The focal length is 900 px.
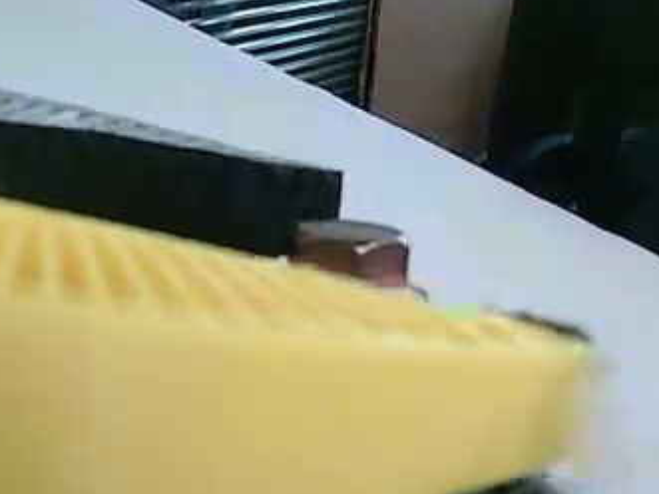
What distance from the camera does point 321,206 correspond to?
0.123 meters

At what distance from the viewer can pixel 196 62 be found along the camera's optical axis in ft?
1.836

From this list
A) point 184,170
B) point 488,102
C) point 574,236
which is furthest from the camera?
point 488,102

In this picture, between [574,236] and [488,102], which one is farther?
[488,102]

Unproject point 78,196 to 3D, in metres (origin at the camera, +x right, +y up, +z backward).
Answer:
(-0.031, 0.006, -0.111)

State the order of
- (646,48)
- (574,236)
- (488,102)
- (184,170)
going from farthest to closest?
(488,102), (646,48), (574,236), (184,170)

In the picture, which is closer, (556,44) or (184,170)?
(184,170)

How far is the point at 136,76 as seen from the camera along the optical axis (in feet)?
1.718

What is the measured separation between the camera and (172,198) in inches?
4.54

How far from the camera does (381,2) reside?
126.1 cm

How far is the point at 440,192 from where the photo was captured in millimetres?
475

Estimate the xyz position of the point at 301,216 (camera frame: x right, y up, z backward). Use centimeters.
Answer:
(-0.4, 0.4, -12.2)

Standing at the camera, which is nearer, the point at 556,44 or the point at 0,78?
the point at 0,78

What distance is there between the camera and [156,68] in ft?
1.766

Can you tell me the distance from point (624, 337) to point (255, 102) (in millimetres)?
253

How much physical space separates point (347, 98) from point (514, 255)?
3.046ft

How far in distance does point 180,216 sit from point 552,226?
37.4 centimetres

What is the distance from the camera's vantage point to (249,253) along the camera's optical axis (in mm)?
120

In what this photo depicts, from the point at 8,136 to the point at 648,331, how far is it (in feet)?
1.128

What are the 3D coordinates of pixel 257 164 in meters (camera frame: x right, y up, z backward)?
(-0.009, 0.011, -0.119)

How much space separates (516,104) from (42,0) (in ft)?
4.708

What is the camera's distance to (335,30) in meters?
1.257

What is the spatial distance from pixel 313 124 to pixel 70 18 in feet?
0.595
